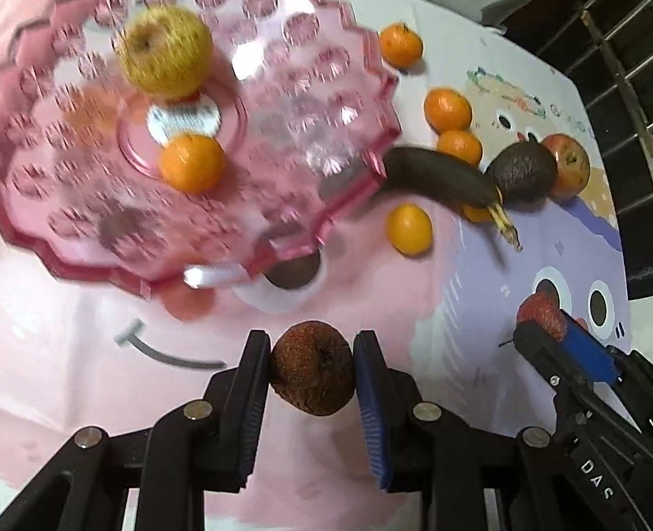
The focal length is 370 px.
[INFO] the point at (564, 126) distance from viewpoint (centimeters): 39.5
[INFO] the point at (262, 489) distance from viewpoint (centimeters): 20.1
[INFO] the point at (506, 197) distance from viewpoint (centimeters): 28.7
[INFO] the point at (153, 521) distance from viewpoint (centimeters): 4.3
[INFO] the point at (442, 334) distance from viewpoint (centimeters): 26.2
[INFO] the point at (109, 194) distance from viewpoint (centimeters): 19.8
